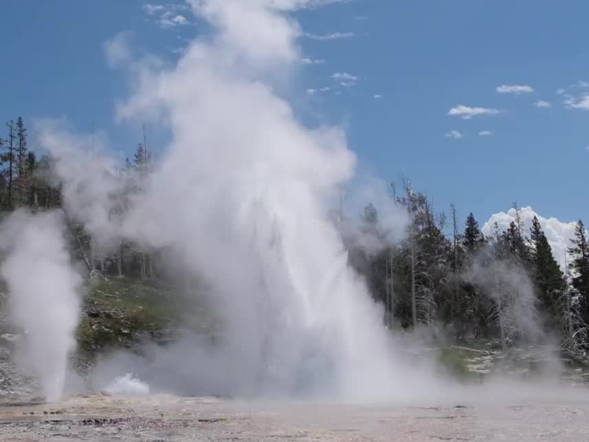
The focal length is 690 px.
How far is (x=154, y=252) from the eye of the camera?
5984cm

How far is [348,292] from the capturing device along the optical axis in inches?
1355

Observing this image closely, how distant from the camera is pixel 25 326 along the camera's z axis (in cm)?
3252

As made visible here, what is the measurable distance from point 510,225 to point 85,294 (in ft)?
167

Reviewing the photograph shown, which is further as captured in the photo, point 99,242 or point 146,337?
point 99,242

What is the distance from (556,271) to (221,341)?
36.4m

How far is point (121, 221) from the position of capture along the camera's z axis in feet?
183

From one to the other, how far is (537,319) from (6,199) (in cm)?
5306

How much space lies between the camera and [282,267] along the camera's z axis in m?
32.4

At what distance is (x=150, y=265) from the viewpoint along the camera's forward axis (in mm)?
58378

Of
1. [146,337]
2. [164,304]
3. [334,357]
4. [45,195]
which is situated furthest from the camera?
[45,195]

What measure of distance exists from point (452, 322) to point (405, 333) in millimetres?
7820

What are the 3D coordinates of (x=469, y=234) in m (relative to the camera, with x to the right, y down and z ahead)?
(19.22, 1.50, 76.23)

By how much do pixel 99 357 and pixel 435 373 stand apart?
743 inches

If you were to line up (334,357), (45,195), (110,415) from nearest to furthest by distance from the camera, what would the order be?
(110,415) < (334,357) < (45,195)

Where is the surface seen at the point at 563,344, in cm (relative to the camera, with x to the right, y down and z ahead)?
(1940, 891, 5034)

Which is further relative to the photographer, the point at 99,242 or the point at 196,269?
the point at 99,242

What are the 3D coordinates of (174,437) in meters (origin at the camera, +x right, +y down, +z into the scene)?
(-3.07, 5.51, 17.53)

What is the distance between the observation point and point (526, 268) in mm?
61189

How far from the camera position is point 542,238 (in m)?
65.5

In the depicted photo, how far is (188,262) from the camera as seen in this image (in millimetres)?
48281

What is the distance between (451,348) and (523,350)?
5000 mm

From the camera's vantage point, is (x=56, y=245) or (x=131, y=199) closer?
(x=56, y=245)
